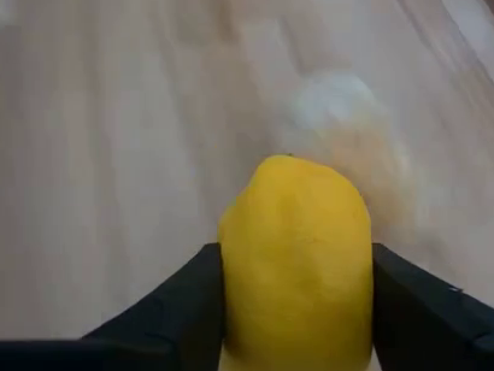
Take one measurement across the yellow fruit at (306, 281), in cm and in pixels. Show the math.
True size ~ 3.5 cm
Endpoints: (225, 285), (373, 278)
Size in the image = sqrt((373 - 225)**2 + (285 - 278)**2) = 148 px
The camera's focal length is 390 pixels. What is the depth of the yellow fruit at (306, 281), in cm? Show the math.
Distance = focal length * true size / size in the image = 390 * 3.5 / 148 = 9.2 cm
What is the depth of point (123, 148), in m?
0.16
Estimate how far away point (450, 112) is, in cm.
17.9
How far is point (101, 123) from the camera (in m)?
0.16
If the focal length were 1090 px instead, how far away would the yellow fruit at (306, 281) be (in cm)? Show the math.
Distance = focal length * true size / size in the image = 1090 * 3.5 / 148 = 25.8 cm
